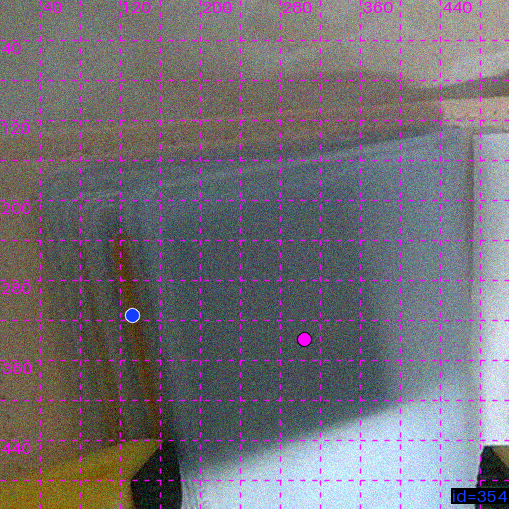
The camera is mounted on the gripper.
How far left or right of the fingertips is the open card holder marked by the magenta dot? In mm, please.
4 mm to the left

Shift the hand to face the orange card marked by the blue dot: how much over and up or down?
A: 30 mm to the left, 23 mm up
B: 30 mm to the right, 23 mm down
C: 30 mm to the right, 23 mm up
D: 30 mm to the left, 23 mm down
A

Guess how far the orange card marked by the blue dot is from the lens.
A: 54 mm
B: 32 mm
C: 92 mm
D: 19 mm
C

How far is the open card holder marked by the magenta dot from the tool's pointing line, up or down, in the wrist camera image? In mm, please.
15 mm up

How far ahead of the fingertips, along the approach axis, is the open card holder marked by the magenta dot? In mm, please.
14 mm

